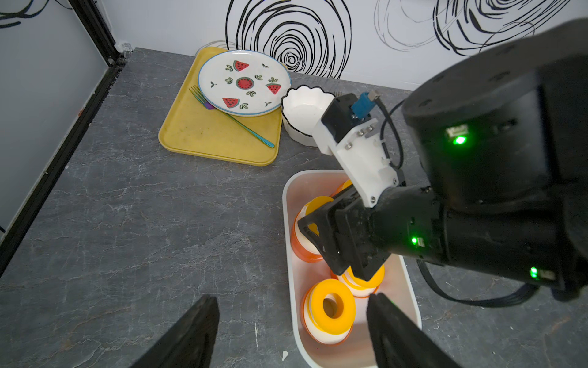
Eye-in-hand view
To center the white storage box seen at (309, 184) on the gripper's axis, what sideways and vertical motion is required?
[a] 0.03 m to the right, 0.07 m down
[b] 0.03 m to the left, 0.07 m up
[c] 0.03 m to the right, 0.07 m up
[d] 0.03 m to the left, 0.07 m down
a

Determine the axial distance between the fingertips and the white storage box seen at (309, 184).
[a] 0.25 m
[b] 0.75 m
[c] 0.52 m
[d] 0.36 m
a

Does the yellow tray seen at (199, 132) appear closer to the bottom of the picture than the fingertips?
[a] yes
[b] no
b

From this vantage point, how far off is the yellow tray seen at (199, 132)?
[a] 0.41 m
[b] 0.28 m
a

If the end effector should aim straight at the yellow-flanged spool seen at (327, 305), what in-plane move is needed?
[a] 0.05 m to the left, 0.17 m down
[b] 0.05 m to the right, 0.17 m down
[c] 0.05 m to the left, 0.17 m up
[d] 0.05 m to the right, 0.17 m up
b

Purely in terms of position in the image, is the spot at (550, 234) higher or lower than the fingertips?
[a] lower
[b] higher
b

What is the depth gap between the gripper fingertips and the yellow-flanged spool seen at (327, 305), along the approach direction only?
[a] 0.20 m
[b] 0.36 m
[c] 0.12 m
c

